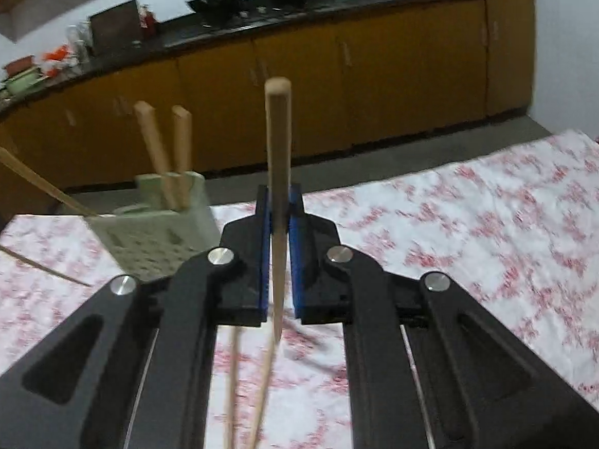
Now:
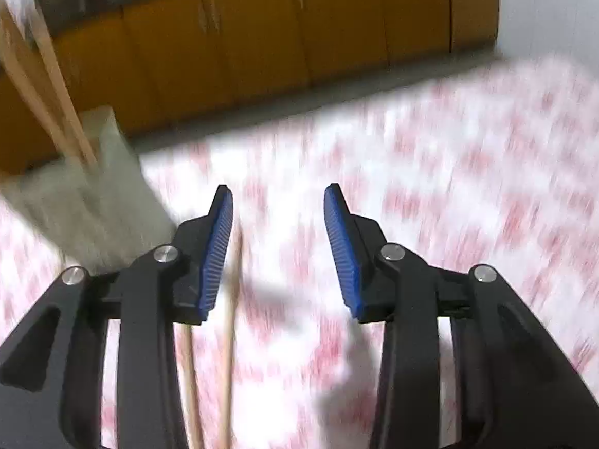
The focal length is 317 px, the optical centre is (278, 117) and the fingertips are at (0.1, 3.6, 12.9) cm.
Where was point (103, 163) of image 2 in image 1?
[191, 205]
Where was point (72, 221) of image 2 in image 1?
[155, 250]
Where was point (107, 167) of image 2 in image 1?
[193, 209]
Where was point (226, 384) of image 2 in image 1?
[262, 392]
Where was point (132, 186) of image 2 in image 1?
[208, 226]
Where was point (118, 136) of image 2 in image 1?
[202, 182]
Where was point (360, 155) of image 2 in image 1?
[390, 213]
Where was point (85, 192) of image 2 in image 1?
[170, 225]
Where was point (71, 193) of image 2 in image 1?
[157, 225]
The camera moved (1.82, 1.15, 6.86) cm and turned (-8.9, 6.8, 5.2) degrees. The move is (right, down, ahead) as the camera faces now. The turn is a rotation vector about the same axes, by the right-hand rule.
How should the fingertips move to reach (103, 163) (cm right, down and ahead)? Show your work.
In image 1: (191, 205)
Lens distortion: too large to triangulate
Depth ≈ 19.2 cm
Right of the camera ≈ -12.0 cm
Down from the camera ≈ 3.2 cm
From the fingertips = (right, down, depth) − fingertips = (-12.0, 3.2, 19.2) − (0.1, 3.6, 12.9) = (-12.1, -0.4, 6.3) cm
Would closing now pinch that exact spot? no
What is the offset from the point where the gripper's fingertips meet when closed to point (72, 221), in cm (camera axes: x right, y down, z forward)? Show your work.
In image 1: (155, 250)
Lens distortion: too large to triangulate
Depth ≈ 21.5 cm
Right of the camera ≈ -17.4 cm
Down from the camera ≈ 8.8 cm
From the fingertips = (right, down, depth) − fingertips = (-17.4, 8.8, 21.5) − (0.1, 3.6, 12.9) = (-17.5, 5.2, 8.6) cm
Would closing now pinch that exact spot? no
